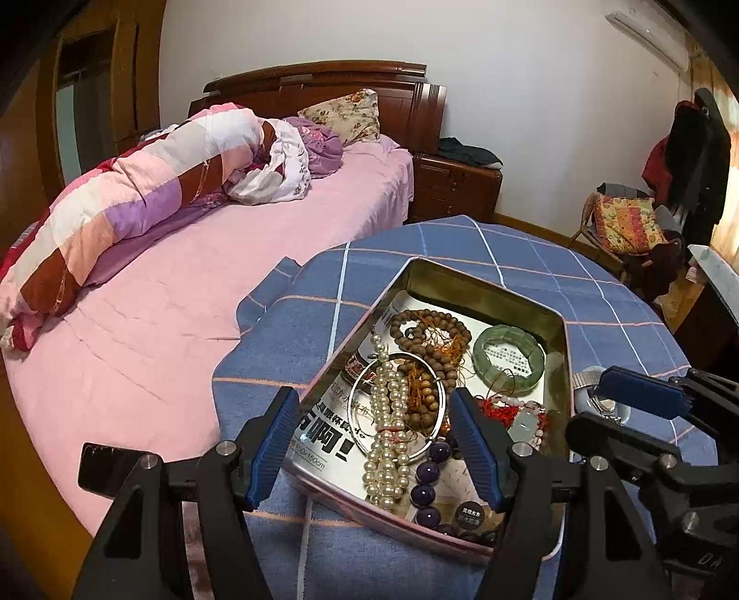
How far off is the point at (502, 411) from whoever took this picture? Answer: 17.7 cm
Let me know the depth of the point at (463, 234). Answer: 36.7 cm
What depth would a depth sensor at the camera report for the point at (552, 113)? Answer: 125.9 cm
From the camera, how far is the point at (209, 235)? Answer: 62.1 cm
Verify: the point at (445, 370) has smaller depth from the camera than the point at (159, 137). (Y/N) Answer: Y
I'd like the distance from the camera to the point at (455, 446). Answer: 15.3 cm
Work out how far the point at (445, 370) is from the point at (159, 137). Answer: 96.6 cm
